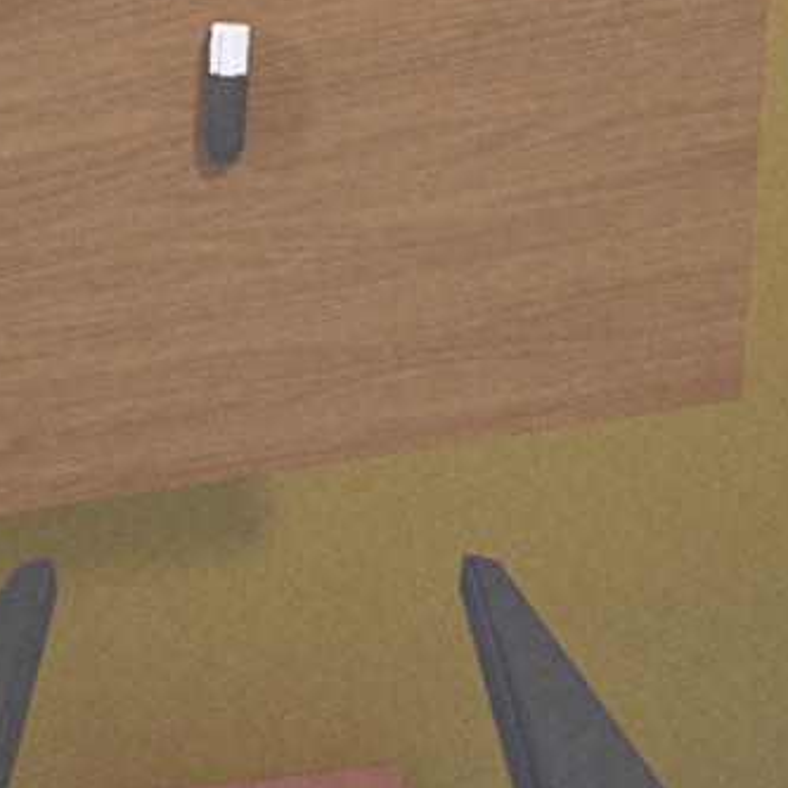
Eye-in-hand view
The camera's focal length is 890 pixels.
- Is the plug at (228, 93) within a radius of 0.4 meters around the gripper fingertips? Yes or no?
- Yes
